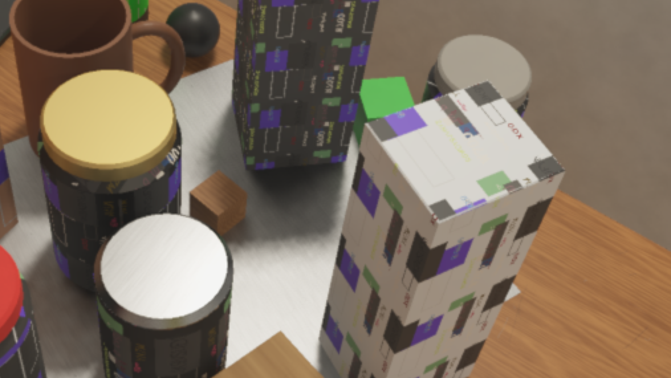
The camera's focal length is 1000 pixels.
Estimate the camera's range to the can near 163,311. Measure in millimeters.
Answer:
525
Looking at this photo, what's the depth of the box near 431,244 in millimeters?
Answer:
467
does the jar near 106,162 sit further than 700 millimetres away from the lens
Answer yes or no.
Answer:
no
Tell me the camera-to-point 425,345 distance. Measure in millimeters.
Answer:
563
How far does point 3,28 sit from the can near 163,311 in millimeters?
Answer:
354
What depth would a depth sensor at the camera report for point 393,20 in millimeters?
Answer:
1170
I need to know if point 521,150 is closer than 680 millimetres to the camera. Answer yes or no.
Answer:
yes
